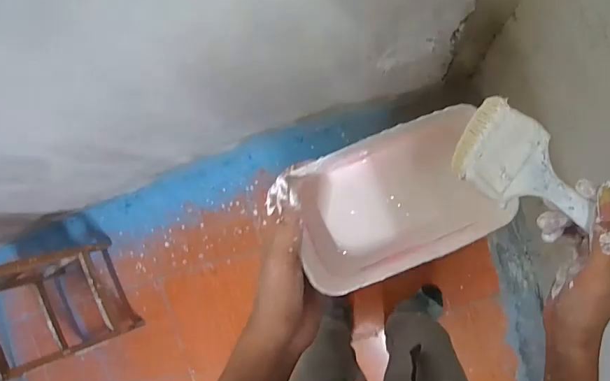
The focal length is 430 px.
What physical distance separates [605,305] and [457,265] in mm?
1040

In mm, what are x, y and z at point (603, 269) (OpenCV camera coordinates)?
(192, 52, 227)

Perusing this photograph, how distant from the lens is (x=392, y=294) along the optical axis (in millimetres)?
1286

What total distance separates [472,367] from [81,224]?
156.2 cm

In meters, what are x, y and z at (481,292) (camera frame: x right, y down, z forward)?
(0.534, 0.317, 1.215)

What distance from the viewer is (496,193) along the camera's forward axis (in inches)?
10.87

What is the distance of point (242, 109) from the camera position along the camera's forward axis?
1030mm

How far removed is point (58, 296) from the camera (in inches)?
59.27

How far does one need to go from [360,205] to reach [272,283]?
129mm

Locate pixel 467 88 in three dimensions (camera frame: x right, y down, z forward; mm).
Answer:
(469, -307, 1183)

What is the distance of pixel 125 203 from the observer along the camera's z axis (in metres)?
1.466

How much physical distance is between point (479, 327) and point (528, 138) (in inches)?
43.72

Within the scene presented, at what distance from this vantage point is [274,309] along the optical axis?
0.326 metres

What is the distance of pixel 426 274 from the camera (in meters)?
1.258

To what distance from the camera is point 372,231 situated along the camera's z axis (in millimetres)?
405

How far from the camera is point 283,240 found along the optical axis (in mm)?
328

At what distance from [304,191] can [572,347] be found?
0.906 feet

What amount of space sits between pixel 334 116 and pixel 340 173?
0.867 metres
